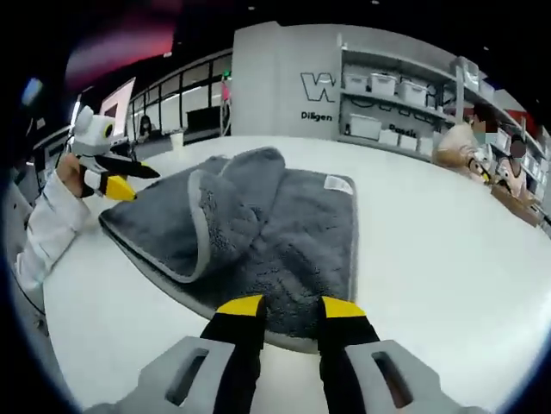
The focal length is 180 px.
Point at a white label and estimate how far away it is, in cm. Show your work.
Location: (338, 183)
Endpoints: (324, 181), (351, 187)
Span in the image = √((351 − 324)² + (187 − 181)²) = 28 px
Real span ≈ 4.8 cm
Distance from the camera = focal length × real span / span in the image = 180 × 4.8 / 28 = 30.9 cm
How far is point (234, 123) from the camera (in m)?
2.577
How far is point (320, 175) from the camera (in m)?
0.350
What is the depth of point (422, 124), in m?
1.831
